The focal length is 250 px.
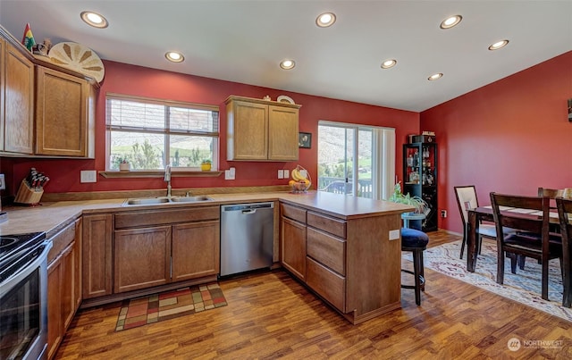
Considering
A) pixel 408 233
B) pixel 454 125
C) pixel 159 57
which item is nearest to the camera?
pixel 408 233

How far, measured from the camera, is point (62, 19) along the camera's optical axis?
2.16m

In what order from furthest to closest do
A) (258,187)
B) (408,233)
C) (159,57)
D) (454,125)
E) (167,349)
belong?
(454,125) > (258,187) > (159,57) > (408,233) > (167,349)

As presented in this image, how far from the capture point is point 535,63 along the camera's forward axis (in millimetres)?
3639

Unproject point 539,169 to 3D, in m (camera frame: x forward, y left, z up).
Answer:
(3.67, -3.65, 0.15)

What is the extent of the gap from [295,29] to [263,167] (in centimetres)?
176

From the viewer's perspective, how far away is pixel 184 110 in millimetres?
3166

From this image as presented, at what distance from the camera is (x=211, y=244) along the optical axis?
8.67 ft

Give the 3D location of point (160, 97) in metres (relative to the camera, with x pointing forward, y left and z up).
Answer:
(3.02, 1.49, 0.97)

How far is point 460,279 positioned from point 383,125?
9.40 ft

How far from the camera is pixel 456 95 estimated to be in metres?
4.54

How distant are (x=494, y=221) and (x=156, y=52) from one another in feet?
13.1

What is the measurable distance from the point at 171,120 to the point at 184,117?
0.52ft

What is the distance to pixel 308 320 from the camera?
207cm

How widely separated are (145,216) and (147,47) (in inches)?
67.5

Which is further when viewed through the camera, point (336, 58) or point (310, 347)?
point (336, 58)

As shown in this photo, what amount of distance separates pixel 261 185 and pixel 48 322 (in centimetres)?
249

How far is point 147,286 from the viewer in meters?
2.39

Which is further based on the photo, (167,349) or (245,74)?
(245,74)

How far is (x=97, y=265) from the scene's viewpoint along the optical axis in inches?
86.1

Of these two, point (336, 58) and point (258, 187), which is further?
point (258, 187)

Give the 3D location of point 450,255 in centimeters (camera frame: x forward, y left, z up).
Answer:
(359, -231, -106)

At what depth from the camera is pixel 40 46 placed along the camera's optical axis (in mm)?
2088
